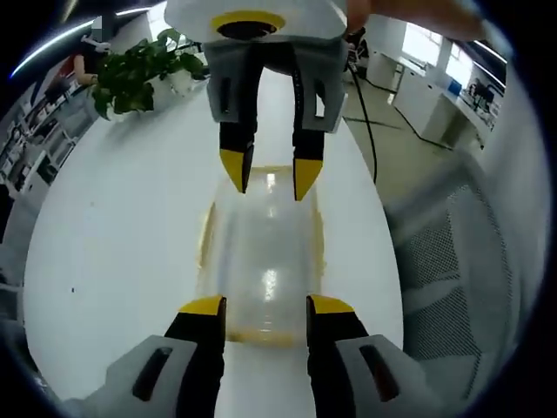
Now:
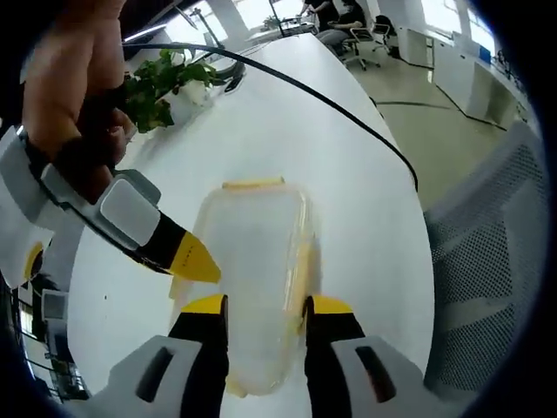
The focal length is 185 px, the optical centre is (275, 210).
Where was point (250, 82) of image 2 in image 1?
hidden
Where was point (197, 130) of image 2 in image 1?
[178, 119]
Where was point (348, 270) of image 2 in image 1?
[332, 244]
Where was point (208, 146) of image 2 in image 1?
[193, 136]
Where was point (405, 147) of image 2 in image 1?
hidden
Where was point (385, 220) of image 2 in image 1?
[355, 210]
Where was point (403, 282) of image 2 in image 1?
[373, 254]
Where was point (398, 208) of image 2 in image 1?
[364, 202]
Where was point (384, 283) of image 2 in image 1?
[359, 254]
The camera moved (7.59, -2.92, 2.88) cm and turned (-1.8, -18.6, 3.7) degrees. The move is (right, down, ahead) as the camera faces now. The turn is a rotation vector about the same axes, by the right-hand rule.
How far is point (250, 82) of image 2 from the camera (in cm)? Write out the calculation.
Same point in image 1: hidden, so can't triangulate
Estimated depth: about 51.3 cm
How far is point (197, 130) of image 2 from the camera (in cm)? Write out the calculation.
Same point in image 1: (178, 119)
Lens distortion: too large to triangulate
Estimated depth: about 43.8 cm
